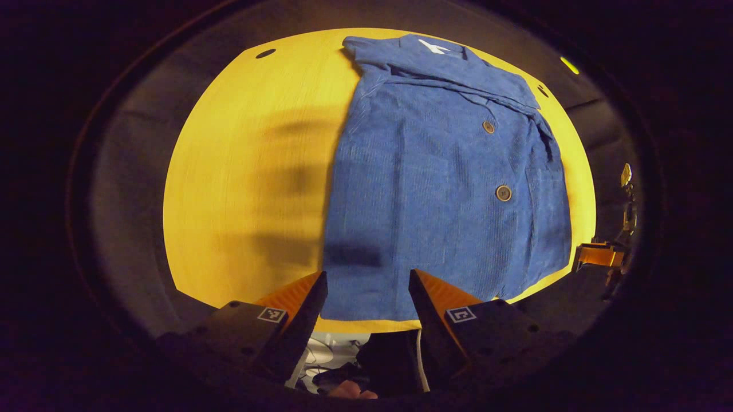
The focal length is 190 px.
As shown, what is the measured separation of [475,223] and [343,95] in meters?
0.250

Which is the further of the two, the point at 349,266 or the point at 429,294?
the point at 349,266

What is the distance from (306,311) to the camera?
0.089m

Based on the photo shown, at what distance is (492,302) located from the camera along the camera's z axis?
70 mm

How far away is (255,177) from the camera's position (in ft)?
0.646

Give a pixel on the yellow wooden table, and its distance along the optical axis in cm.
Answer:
(246, 171), 19.8 cm

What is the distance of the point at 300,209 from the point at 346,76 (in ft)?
0.766

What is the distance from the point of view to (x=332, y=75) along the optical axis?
20.4cm

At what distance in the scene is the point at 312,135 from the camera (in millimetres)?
198

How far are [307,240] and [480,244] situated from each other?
202 mm

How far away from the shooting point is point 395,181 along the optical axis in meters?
0.186

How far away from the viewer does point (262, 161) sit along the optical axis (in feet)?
0.649

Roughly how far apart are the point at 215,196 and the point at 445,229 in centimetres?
30.8

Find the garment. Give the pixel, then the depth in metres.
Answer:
(441,189), 0.188 metres

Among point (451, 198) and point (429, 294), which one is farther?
point (451, 198)

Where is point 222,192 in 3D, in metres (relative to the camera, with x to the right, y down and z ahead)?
(-0.202, -0.030, 0.198)

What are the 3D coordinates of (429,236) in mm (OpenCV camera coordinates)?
(65, 30, 181)

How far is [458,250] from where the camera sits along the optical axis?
183 mm
